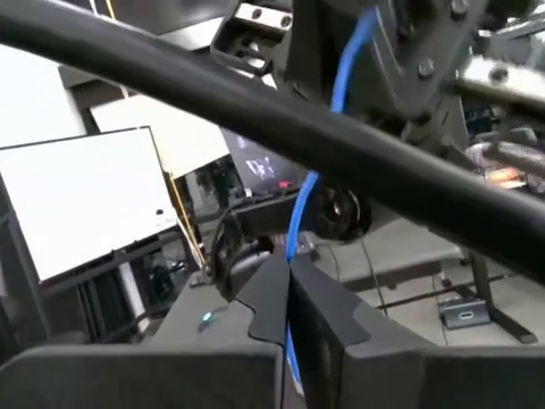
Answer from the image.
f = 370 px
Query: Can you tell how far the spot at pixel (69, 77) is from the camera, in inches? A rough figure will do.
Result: 120 inches
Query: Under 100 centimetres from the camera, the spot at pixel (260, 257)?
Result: yep
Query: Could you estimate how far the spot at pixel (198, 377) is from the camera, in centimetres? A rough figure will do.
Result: 3 centimetres
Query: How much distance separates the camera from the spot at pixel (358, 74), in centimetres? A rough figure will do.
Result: 15 centimetres
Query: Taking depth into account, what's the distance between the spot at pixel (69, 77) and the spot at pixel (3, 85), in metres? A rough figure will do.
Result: 0.51 metres
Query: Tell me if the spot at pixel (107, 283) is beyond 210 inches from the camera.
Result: nope
